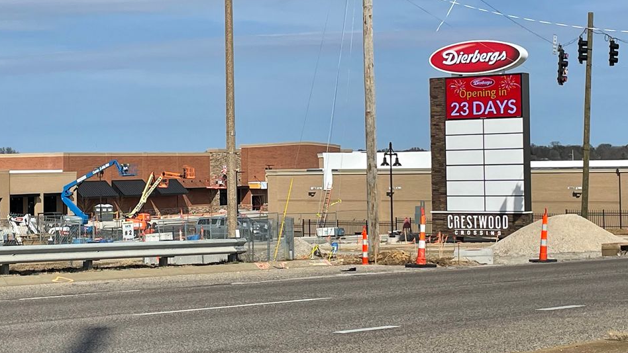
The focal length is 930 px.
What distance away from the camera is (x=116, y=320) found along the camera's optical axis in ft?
42.2

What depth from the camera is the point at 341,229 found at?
6063 cm

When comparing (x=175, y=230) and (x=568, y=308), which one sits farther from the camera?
(x=175, y=230)

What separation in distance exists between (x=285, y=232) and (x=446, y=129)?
58.5 feet

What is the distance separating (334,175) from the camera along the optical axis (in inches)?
2929

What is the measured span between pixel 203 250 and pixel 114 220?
52.5 metres

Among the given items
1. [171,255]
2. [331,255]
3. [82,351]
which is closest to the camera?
[82,351]

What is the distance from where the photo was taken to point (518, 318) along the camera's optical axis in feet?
42.3

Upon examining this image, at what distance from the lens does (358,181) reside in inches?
2883

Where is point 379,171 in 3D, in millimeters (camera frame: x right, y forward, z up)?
(5290, 75216, 430)

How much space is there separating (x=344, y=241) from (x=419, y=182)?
16.2m

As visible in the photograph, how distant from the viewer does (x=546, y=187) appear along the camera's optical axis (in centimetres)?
6471

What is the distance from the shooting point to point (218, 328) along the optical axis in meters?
12.0

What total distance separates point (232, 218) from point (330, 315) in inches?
428

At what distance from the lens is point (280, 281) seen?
1965 centimetres

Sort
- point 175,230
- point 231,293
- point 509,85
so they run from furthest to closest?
point 175,230 → point 509,85 → point 231,293

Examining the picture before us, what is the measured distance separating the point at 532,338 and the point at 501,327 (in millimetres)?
935

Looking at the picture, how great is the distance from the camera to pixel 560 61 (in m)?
37.4

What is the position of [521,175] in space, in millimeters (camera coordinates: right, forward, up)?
(8832, 40076, 34)

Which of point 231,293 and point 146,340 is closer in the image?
point 146,340

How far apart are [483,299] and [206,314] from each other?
15.6 ft

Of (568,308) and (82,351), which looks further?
(568,308)

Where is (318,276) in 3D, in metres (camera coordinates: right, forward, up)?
(0.11, 21.12, -2.26)
